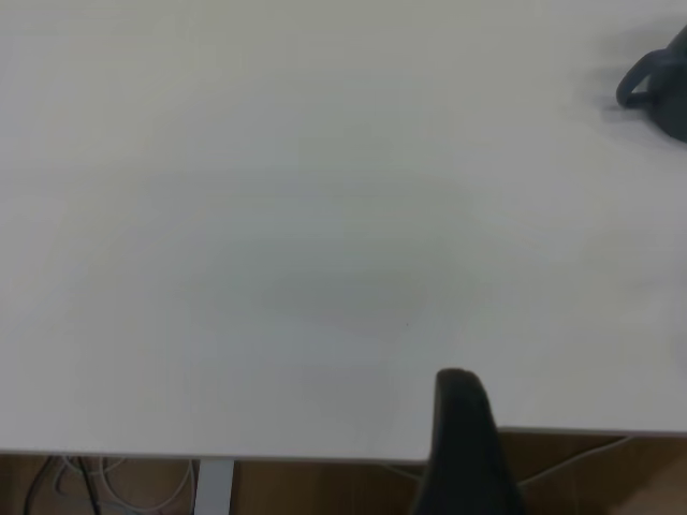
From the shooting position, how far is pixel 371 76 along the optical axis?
59.0 centimetres

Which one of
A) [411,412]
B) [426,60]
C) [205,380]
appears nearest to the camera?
[411,412]

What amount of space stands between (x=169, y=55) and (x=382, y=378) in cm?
35.0

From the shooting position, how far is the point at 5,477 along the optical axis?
53.51 inches

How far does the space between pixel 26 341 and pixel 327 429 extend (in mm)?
231

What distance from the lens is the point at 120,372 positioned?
0.477 metres

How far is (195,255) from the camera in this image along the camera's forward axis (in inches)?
20.27

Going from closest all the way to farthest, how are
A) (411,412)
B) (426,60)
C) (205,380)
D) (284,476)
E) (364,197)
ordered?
(411,412) < (205,380) < (364,197) < (426,60) < (284,476)

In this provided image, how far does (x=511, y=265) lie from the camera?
0.516 m

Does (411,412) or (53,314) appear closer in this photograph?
(411,412)

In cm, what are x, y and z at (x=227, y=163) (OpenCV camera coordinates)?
(-10.3, -8.5, 55.0)

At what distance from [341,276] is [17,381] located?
245 mm

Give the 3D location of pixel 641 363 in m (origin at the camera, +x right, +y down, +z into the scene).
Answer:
(0.213, 0.072, 0.487)

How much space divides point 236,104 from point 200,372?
239mm

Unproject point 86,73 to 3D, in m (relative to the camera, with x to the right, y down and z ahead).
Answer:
(-0.233, -0.170, 0.586)

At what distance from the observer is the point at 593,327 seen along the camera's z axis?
1.630 feet

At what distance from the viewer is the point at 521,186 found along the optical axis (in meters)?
0.546

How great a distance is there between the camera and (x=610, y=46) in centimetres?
60.5

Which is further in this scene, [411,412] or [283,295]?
[283,295]

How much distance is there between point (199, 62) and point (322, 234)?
0.206 metres

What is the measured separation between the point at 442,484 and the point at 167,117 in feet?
1.746

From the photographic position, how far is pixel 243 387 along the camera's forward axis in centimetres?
47.3

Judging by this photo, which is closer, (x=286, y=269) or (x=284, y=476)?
(x=286, y=269)
